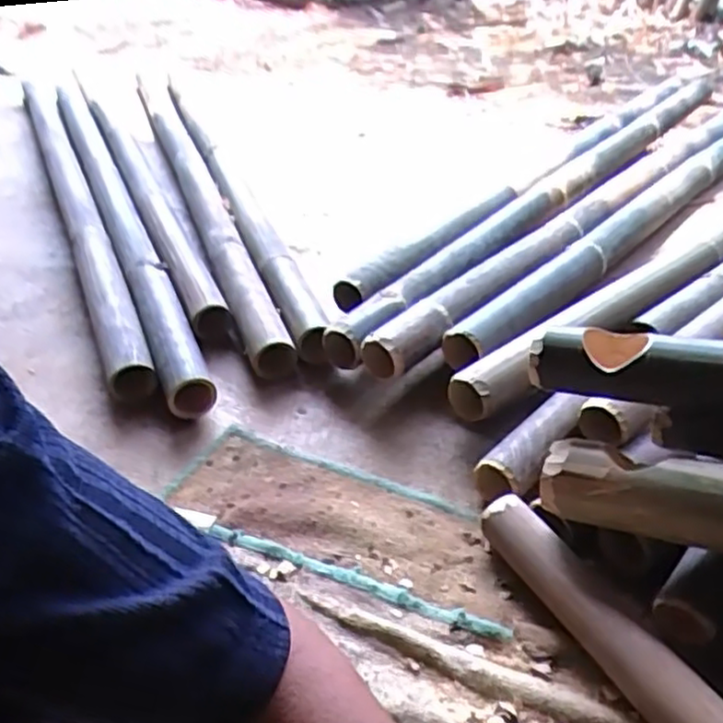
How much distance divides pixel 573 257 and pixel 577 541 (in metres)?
0.491

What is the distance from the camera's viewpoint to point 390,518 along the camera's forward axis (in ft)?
2.406

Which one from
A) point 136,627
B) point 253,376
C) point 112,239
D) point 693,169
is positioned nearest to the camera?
point 136,627

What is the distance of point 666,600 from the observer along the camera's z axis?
1.952 ft

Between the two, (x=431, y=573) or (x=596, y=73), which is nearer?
(x=431, y=573)

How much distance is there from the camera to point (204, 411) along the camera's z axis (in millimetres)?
850

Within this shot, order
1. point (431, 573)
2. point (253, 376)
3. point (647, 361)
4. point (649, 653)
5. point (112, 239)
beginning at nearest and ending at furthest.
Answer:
point (649, 653), point (647, 361), point (431, 573), point (253, 376), point (112, 239)

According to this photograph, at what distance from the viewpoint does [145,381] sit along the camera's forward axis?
2.903ft

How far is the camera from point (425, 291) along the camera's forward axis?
3.162ft

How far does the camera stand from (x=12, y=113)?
1.711 m

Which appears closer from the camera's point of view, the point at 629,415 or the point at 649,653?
the point at 649,653

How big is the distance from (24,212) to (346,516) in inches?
38.00

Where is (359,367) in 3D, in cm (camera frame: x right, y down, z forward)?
(-0.2, 0.8, 88.4)

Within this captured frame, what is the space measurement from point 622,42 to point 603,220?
1578 millimetres

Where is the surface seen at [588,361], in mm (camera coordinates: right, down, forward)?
(208, 0, 639)

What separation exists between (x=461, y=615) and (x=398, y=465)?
0.205 metres

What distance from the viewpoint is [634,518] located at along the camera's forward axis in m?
0.591

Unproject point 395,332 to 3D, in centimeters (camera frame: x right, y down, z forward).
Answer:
(4.0, -3.4, 82.8)

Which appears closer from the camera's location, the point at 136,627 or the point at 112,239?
the point at 136,627

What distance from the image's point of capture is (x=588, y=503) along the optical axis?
0.608 m

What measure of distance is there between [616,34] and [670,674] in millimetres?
2356

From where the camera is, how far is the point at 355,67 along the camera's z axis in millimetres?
2616

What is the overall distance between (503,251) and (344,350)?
0.995ft
